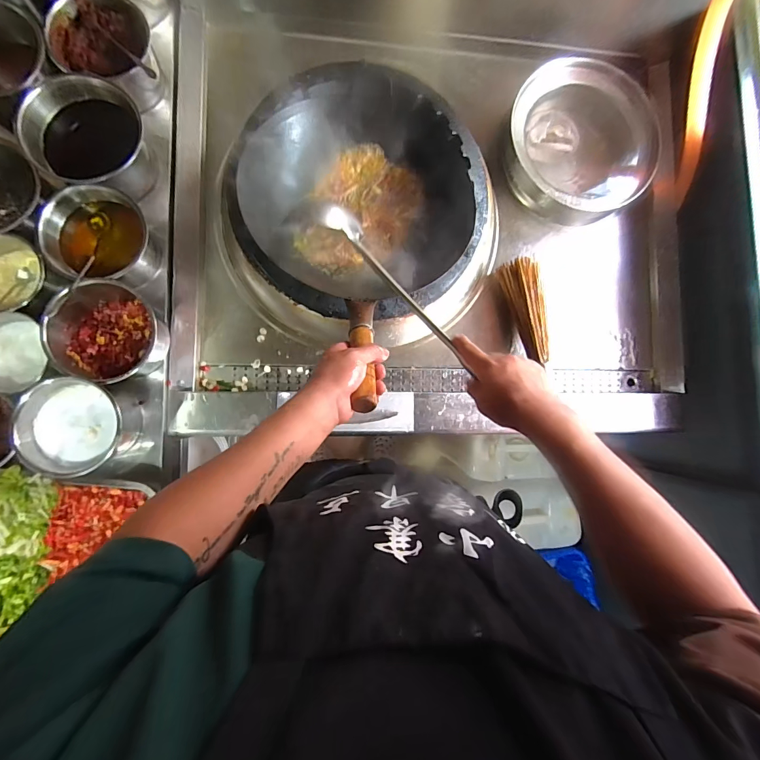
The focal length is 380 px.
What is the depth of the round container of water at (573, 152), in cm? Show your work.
Edge pixels: (583, 57), (583, 225)
True span ≈ 35.1 cm
Span in the image = 225 − 57 = 168 px
Distance = focal length × true span ÷ span in the image = 380 × 35.1 ÷ 168 = 79.4 cm
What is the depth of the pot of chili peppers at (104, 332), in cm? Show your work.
Edge pixels: (40, 330), (167, 331)
True span ≈ 20.0 cm
Span in the image = √((167 − 40)² + (331 − 330)²) = 127 px
Distance = focal length × true span ÷ span in the image = 380 × 20.0 ÷ 127 = 59.8 cm
